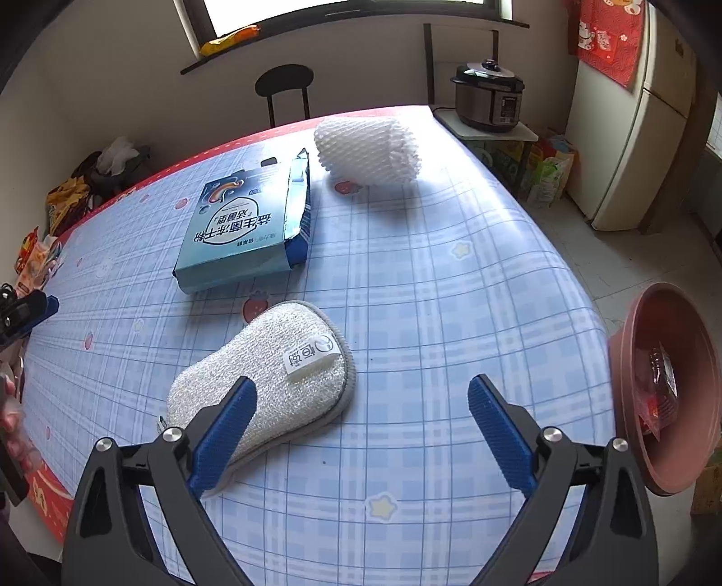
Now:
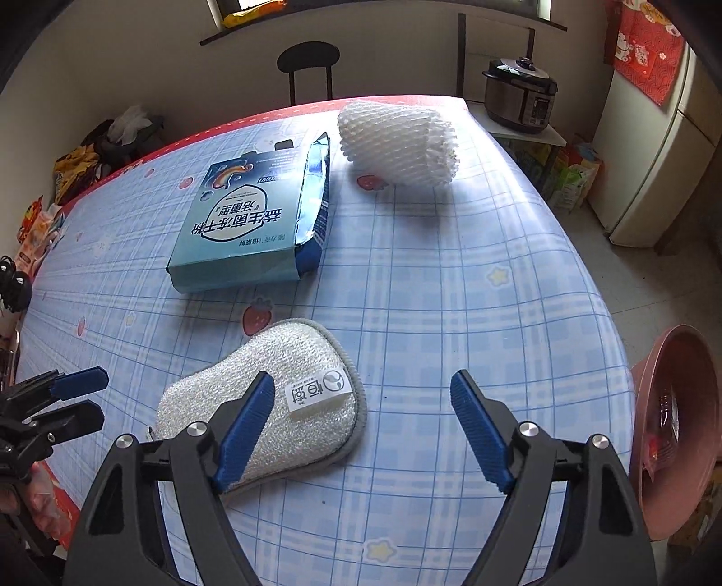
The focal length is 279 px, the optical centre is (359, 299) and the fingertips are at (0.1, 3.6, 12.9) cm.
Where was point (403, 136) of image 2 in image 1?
[369, 143]
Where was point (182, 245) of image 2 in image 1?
[186, 252]
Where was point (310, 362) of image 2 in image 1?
[303, 331]
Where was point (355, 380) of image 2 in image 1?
[342, 344]
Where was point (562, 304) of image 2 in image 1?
[519, 263]
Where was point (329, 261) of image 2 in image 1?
[315, 254]
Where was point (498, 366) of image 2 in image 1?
[468, 322]
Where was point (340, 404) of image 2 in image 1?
[331, 364]
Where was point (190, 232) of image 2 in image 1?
[192, 241]
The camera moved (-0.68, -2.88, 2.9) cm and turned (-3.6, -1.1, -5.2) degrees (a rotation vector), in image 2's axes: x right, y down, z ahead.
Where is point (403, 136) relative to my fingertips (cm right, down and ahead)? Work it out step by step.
In image 1: (369, 143)
Lens distortion: large, but it has little effect on this depth
With the camera's turn undone = (369, 143) rotated by (3.6, 1.1, 5.2) degrees = (390, 121)
Disparity in y = 121 - 136 = -15 px
Pixels from centre = 121 - 299 = -178 px
Depth = (focal length * move down - pixels from centre * move ahead) / disparity = (279 * (-2.88) - (-178) * 2.9) / (-15) = (-803.52 - (-516.2)) / (-15) = -287.32 / (-15) = 19.2 cm
Right of the camera ≈ 3.5 cm
Down from the camera ≈ -13.1 cm
Offset = (right, down, depth) - fingertips = (3.5, -13.1, 19.2) - (0.1, 3.6, 12.9) = (3.4, -16.7, 6.3) cm
Between the fingers? no
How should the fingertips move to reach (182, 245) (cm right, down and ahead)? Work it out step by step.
In image 1: (186, 252)
Lens distortion: too large to triangulate
Estimated depth ≈ 18.9 cm
Right of the camera ≈ -14.3 cm
Down from the camera ≈ -4.4 cm
Offset = (right, down, depth) - fingertips = (-14.3, -4.4, 18.9) - (0.1, 3.6, 12.9) = (-14.4, -8.0, 6.0) cm
Between the fingers? no
